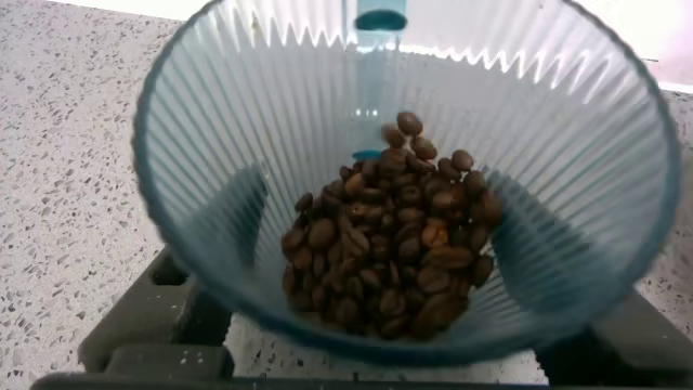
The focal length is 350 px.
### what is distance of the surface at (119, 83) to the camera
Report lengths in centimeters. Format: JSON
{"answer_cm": 21}

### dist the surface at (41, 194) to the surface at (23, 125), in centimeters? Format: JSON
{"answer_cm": 6}

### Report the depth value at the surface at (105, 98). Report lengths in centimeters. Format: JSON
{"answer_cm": 21}

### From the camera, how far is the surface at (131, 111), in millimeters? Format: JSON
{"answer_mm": 201}

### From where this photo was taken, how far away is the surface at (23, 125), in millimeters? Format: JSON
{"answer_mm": 196}

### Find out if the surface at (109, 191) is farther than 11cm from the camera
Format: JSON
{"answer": true}

